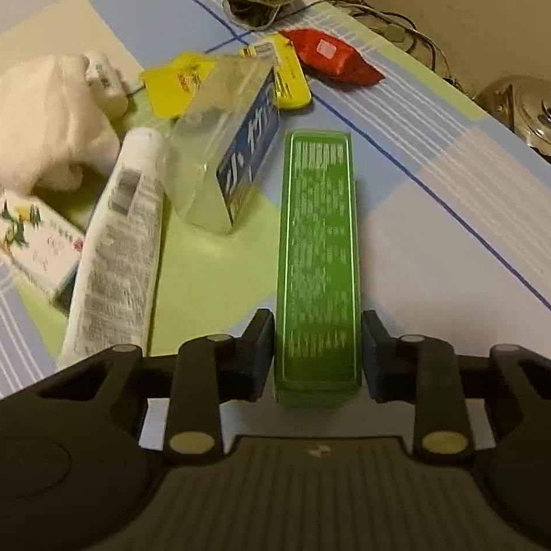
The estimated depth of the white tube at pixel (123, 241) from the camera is 19.6 cm.
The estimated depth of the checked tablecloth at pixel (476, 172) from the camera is 26.6 cm.
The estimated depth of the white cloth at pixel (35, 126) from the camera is 18.3 cm.
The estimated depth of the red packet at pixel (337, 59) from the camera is 26.5 cm.
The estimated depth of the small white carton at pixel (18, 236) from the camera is 18.5 cm.
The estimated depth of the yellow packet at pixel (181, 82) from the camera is 25.1 cm.
